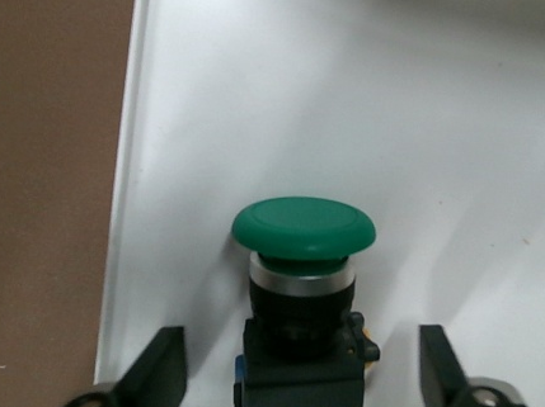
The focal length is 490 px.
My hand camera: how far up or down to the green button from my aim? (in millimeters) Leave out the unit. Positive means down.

-47

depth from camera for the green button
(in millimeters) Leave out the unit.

126

